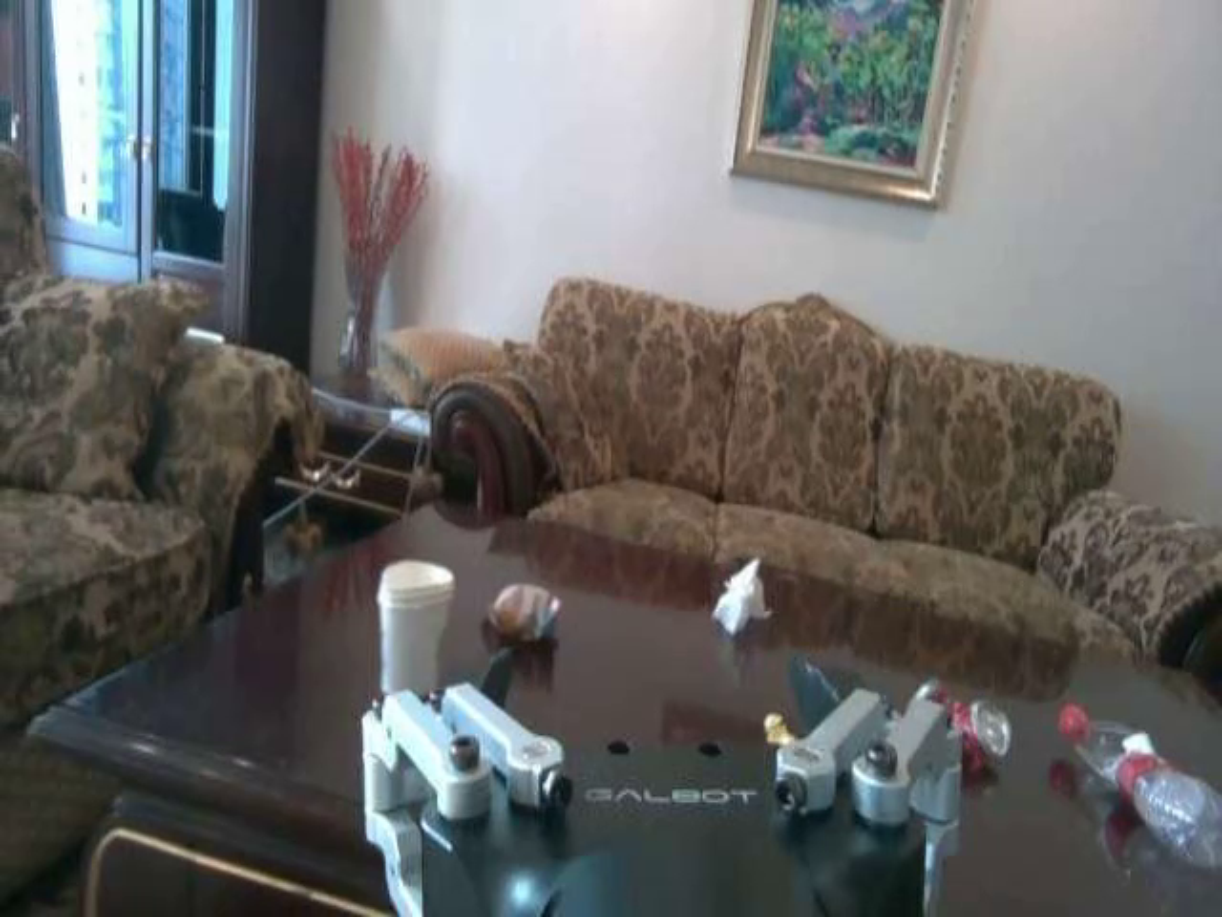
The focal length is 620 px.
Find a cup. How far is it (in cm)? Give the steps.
Position in the image: (417, 616)
Edges: (379, 627), (445, 627)
Size in pixels = 445 - 379 = 66 px
True size ≈ 6.6 cm
Distance from the camera = focal length · true size / size in pixels = 620 · 6.6 / 66 = 62.0 cm
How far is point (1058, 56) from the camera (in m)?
2.224
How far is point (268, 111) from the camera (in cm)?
238.0
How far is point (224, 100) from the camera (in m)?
2.335
